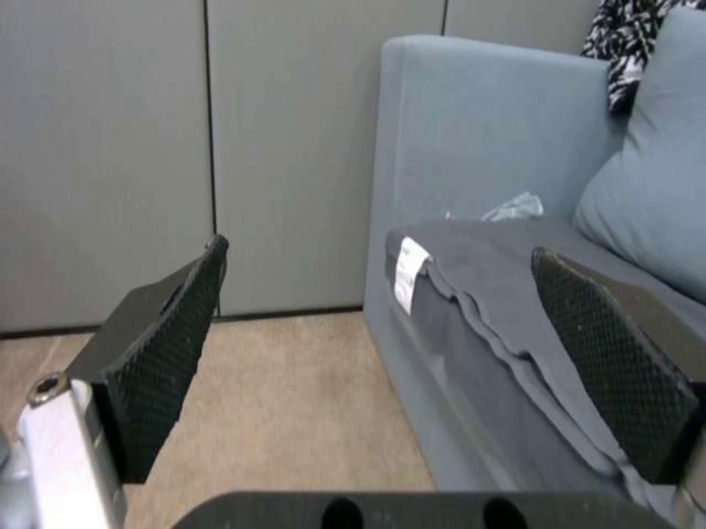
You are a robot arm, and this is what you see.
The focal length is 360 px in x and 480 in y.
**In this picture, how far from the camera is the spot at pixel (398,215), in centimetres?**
78.2 cm

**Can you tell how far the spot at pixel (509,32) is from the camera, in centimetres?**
93.0 cm

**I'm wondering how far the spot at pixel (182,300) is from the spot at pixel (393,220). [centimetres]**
71.2 cm

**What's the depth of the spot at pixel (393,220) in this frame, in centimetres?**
78.7 cm

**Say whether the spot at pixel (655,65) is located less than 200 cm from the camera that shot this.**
yes

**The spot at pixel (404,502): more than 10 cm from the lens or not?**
no

